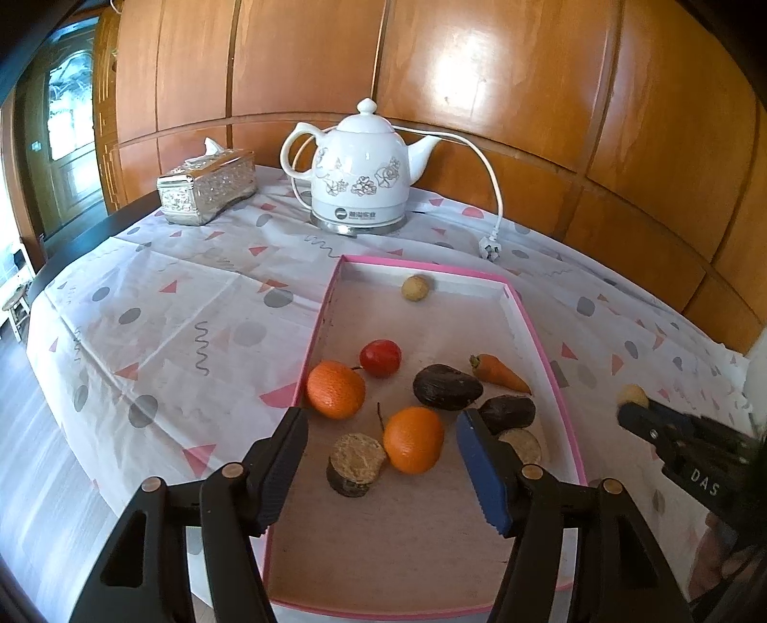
- Moving straight at a fixed speed, which of the white kettle or the orange at (413, 435) would take the camera more seconds to touch?
- The white kettle
- If the lens is focused on the orange at (413, 435), should I tell the photographer to turn the focus farther or nearer to sharpen the white kettle?
- Farther
